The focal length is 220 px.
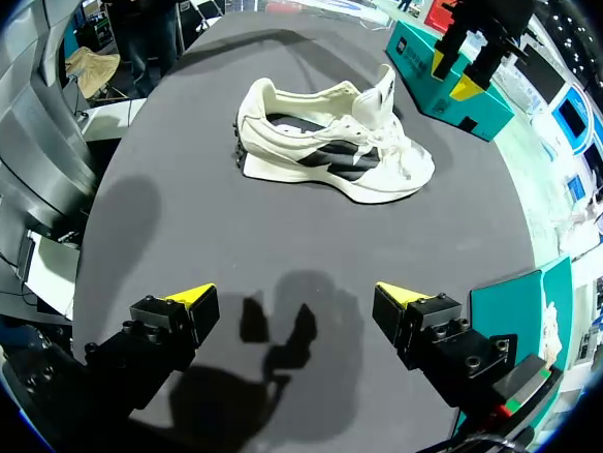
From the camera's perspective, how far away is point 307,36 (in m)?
0.488

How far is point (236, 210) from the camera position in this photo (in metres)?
0.267

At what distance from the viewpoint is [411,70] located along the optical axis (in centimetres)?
42.1

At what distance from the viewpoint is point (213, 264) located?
0.787 feet

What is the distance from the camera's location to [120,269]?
211mm

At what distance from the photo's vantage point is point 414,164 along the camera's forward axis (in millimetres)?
263

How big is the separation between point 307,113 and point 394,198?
175 millimetres

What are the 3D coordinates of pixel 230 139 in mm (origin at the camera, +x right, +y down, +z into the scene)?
(-108, -132, 304)

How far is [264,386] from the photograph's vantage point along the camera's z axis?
7.81 inches

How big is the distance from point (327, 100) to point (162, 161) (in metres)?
0.260

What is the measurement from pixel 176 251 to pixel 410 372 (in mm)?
344

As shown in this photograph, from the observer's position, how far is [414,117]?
1.307ft

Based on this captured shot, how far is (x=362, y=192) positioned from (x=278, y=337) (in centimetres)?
20.8

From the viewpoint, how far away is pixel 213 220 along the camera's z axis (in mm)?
257

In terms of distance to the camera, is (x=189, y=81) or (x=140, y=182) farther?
(x=189, y=81)

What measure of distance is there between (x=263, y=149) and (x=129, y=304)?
25.8 cm

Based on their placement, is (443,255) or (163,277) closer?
(163,277)

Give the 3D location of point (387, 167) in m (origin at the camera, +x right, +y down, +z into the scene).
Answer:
(0.110, -0.074, 0.256)

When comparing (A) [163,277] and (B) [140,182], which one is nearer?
(A) [163,277]

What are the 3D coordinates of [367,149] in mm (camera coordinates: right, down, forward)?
(77, -89, 237)

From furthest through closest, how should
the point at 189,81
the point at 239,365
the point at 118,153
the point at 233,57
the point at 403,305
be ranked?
the point at 233,57 → the point at 189,81 → the point at 118,153 → the point at 239,365 → the point at 403,305

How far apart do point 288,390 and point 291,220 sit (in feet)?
0.688

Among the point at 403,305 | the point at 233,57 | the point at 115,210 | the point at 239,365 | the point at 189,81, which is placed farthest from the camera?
the point at 233,57
